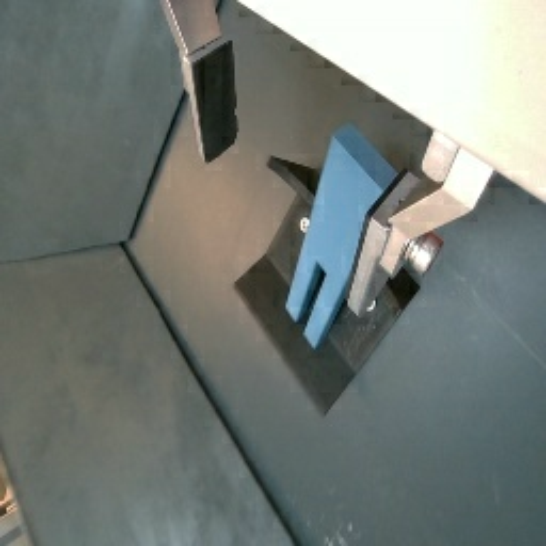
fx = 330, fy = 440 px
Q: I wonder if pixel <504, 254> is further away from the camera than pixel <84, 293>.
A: no
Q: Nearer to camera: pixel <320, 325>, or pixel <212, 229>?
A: pixel <320, 325>
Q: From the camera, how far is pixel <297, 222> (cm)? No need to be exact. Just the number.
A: 31
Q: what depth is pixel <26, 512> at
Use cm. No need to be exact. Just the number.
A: 34
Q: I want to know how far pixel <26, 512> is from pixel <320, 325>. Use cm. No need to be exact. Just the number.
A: 34
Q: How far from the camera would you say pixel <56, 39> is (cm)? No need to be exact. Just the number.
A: 34
